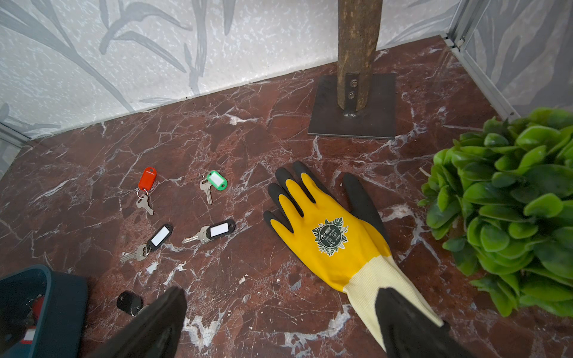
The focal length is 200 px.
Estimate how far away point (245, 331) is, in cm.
25.8
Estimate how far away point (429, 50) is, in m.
0.391
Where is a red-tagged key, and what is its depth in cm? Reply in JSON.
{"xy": [150, 173], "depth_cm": 40.4}
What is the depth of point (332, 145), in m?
0.350
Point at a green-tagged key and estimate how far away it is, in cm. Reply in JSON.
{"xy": [215, 178], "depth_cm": 37.2}
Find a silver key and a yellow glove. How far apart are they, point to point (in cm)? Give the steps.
Silver key: pixel (142, 203), depth ≈ 38.7 cm
Yellow glove: pixel (339, 244), depth ≈ 25.2 cm
Offset across the image ≈ 34.1 cm
Depth offset = 38.7 − 25.2 = 13.5 cm
Distance = √(offset across the image² + depth offset²) = √(34.1² + 13.5²) = 36.7 cm
